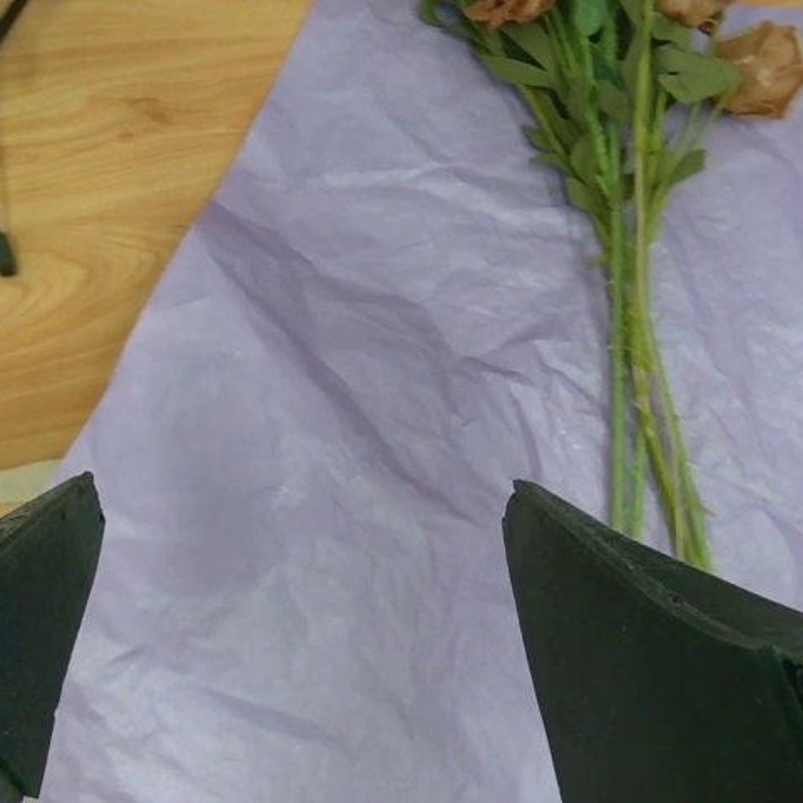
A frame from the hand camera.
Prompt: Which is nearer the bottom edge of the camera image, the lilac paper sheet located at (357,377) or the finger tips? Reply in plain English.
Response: The finger tips are closer to the bottom edge than the lilac paper sheet located at (357,377).

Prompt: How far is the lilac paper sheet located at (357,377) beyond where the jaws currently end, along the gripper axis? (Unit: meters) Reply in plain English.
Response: In the gripper's forward direction, the gap from the tips to the lilac paper sheet located at (357,377) measures 0.143 meters.

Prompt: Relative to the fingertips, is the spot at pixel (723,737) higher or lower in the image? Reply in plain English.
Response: The spot at pixel (723,737) is lower in the image.

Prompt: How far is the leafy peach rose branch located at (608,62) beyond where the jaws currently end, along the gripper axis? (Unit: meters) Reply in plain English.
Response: In the gripper's forward direction, the gap from the tips to the leafy peach rose branch located at (608,62) measures 0.271 meters.

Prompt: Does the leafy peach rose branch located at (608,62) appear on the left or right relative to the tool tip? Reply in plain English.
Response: To bring the tool in line with the leafy peach rose branch located at (608,62), nudge it right.

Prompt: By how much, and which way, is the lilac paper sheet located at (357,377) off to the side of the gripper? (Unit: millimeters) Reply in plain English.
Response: Seen from the wrist camera, the lilac paper sheet located at (357,377) is offset from the fingertips by 23 millimeters to the right.

